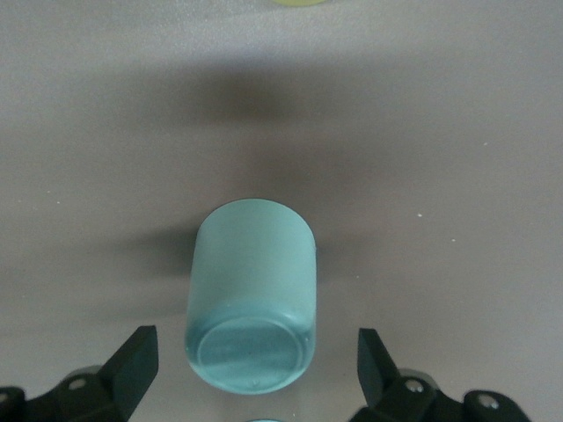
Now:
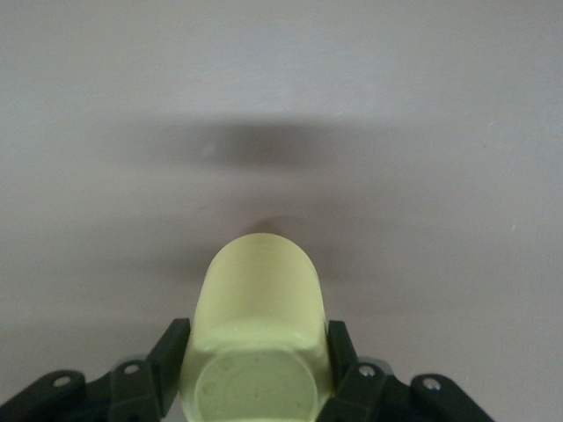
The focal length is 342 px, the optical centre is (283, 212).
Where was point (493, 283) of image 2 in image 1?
out of view
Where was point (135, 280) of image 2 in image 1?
[19, 40]
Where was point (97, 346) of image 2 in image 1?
[2, 172]
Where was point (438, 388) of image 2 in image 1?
on the gripper
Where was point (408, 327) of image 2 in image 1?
[470, 72]
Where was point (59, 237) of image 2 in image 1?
out of view
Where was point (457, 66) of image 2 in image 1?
out of view
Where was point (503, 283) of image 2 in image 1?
out of view
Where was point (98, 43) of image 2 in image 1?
out of view
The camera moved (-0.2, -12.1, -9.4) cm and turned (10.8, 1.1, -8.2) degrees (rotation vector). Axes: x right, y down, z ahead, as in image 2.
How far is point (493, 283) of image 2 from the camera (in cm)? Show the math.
Match in image 1: out of view, so can't triangulate
Depth ≈ 27.5 cm
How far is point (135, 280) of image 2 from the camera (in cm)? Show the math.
Match in image 1: (19, 40)
Lens distortion: small
Corrected for the turn = (19, 40) rotated by (-10.8, -1.1, 8.2) degrees = (51, 80)
Shift in y = 80 - 280 = -200 px
Pixels from centre = 80 - 212 = -132 px
Depth = (focal length * move down - pixels from centre * move ahead) / shift = (342 * (-12.1) - (-132) * (-9.4)) / (-200) = (-4138.2 - 1240.8) / (-200) = -5379 / (-200) = 26.9 cm
